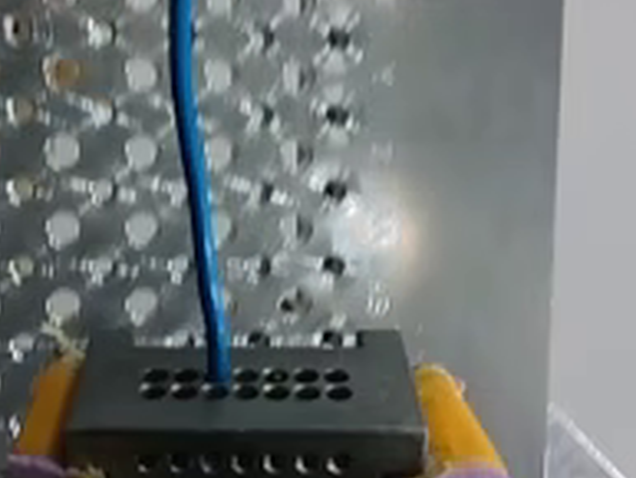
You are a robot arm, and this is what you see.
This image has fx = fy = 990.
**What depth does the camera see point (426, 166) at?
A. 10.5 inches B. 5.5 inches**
A

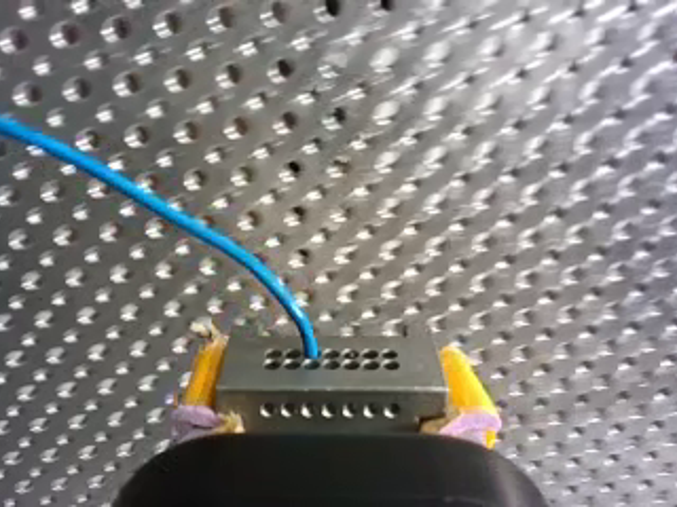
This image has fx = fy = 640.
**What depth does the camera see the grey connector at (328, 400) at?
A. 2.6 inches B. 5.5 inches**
B

